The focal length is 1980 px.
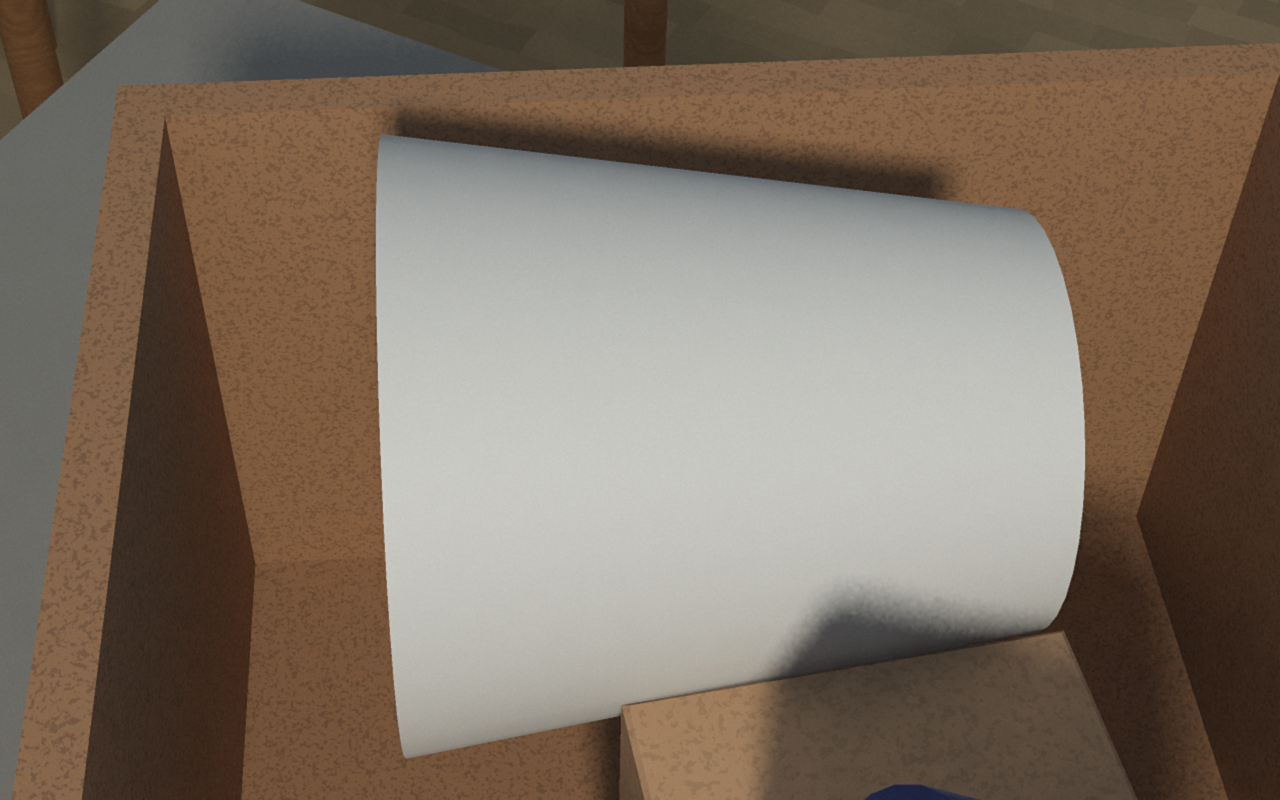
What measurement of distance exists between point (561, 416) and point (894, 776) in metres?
0.067

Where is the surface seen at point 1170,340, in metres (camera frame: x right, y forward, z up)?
(0.101, 0.377, 0.011)

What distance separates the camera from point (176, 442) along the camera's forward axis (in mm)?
313

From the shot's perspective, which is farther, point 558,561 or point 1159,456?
point 1159,456

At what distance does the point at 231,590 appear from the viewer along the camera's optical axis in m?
0.367

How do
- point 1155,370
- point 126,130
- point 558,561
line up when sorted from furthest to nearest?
point 1155,370 > point 126,130 > point 558,561

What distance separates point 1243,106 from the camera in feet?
1.099

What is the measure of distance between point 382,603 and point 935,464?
17.0 centimetres

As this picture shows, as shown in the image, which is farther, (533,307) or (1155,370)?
(1155,370)

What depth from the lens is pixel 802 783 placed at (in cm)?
26.2

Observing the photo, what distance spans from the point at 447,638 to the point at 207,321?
0.406 ft

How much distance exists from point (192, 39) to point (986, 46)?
1181 millimetres

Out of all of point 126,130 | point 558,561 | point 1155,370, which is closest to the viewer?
point 558,561

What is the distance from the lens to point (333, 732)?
37.7 centimetres

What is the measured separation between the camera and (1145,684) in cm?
38.8

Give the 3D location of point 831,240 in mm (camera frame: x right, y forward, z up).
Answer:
(26, 264, 21)

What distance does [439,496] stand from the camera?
0.242 metres

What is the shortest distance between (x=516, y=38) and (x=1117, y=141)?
4.303ft

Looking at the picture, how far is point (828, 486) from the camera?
254 mm

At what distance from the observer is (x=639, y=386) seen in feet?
0.814

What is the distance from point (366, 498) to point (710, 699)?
0.454ft

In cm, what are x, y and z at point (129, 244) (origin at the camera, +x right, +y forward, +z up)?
(-7.7, 29.7, 2.3)

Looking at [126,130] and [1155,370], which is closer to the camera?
[126,130]
